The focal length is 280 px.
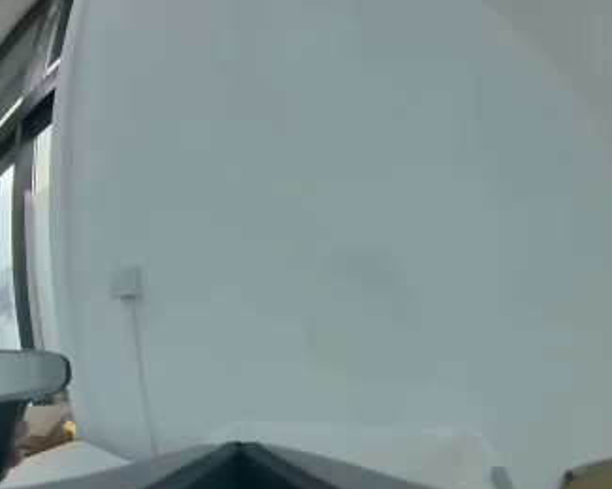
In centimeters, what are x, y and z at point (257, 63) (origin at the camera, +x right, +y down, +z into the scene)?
(-10.3, -45.9, 66.7)

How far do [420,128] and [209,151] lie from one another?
1.531 ft

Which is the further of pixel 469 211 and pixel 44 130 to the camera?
pixel 44 130

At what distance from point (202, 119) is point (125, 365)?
0.715 metres

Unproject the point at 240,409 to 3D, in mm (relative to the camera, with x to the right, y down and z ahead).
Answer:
(-141, 377, 564)

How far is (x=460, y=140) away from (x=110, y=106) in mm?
991

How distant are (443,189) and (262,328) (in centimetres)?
45.7

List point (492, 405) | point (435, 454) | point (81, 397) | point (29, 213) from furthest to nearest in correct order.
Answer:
point (29, 213) > point (81, 397) > point (492, 405) > point (435, 454)

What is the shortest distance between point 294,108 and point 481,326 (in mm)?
583

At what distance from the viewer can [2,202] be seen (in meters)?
1.422

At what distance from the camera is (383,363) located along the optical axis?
52.2cm

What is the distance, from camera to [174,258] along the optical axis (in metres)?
0.649

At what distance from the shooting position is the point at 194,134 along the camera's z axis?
680mm

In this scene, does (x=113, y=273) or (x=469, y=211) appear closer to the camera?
(x=469, y=211)

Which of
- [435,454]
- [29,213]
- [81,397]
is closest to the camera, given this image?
[435,454]

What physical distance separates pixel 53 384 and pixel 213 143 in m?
0.649

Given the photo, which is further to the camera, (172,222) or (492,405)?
(172,222)

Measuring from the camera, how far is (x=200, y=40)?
2.368 ft

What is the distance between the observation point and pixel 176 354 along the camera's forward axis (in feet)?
2.025

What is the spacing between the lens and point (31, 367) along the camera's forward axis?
0.101 metres

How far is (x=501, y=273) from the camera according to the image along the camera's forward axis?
502 mm

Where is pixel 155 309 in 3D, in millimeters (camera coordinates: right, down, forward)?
(-386, 161, 646)

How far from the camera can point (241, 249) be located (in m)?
0.614
